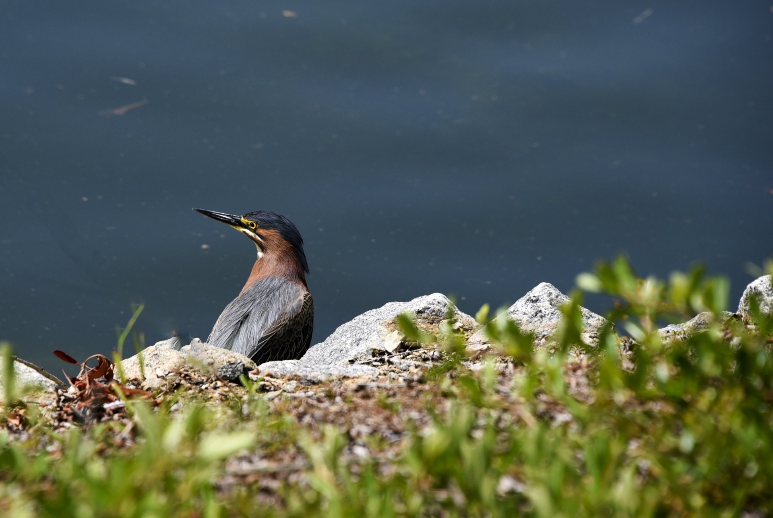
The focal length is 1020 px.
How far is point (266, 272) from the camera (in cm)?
137.8
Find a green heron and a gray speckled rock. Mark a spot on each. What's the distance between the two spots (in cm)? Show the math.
Green heron: at (267, 292), depth: about 133.7 cm
Gray speckled rock: at (381, 329), depth: about 105.2 cm
Gap in the image plane: about 15.2 cm
Depth gap = 133.7 - 105.2 = 28.5 cm
Distance = sqrt(gap in the image plane^2 + depth gap^2) = sqrt(15.2^2 + 28.5^2) = 32.3 cm
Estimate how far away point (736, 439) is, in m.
0.66
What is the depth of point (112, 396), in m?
0.81
